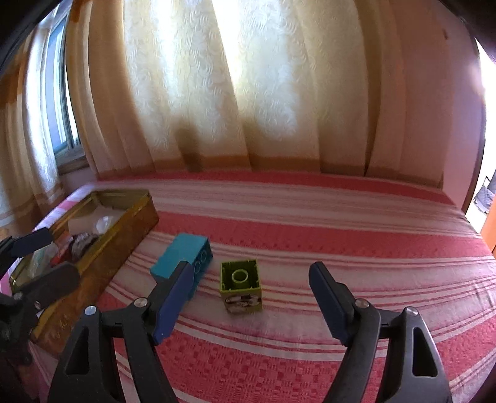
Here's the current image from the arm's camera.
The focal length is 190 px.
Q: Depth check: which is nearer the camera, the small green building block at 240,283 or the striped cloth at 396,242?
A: It's the small green building block.
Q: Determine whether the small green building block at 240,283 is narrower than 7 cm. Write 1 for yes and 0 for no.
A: 1
